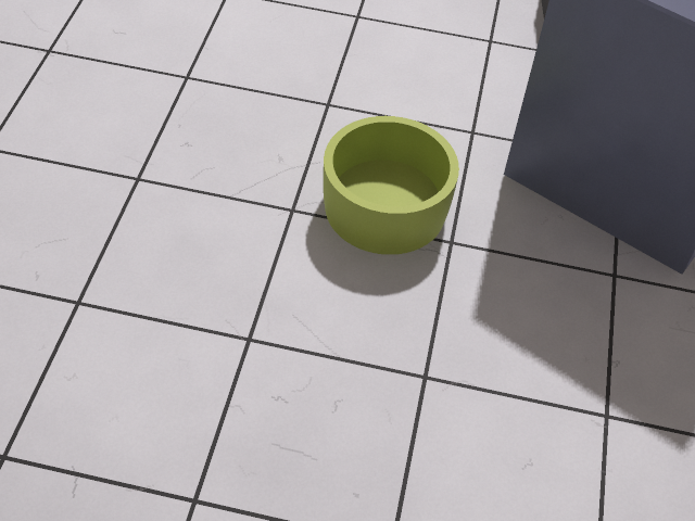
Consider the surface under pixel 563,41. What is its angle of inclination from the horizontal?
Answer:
90°
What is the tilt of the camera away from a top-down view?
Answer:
39°
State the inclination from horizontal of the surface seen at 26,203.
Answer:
0°
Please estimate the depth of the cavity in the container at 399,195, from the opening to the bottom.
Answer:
0.6 inches
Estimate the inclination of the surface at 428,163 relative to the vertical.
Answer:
4°
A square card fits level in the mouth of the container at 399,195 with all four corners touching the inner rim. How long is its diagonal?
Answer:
1.4 inches
